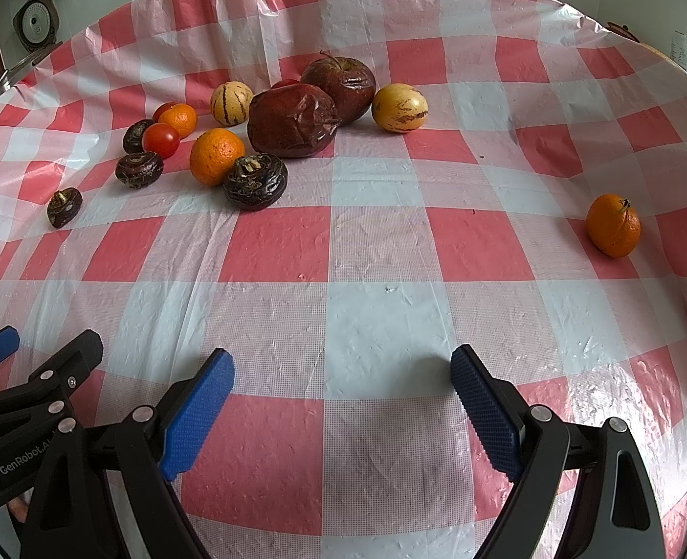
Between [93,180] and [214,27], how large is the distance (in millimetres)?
198

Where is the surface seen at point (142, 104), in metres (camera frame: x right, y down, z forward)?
(-0.236, -0.203, 0.248)

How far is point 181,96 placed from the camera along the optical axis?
0.254 meters

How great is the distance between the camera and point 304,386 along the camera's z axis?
0.377 ft

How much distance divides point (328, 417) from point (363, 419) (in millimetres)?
13

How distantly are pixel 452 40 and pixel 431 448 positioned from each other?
1.054 feet

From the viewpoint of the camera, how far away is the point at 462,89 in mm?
232

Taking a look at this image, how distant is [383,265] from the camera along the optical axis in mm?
149

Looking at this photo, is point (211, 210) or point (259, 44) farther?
point (259, 44)

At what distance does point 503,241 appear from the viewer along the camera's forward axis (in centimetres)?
15.8

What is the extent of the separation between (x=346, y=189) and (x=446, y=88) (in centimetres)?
16.7

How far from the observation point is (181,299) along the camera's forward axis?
0.454 ft

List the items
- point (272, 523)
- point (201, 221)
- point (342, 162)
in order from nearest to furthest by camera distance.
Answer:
point (272, 523) → point (201, 221) → point (342, 162)

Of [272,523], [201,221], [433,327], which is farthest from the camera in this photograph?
[201,221]

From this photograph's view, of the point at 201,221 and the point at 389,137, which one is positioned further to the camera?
the point at 389,137

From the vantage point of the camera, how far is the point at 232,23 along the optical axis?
19.4 centimetres

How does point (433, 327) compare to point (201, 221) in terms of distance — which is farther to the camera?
point (201, 221)

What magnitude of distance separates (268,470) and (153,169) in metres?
0.222

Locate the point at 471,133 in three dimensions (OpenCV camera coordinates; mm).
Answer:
(117, -131, 233)

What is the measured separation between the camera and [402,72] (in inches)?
9.37

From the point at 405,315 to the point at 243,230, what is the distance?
10.1 cm

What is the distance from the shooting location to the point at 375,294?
0.140 meters

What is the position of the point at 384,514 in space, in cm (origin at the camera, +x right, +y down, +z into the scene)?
(1.5, 8.6, 8.5)
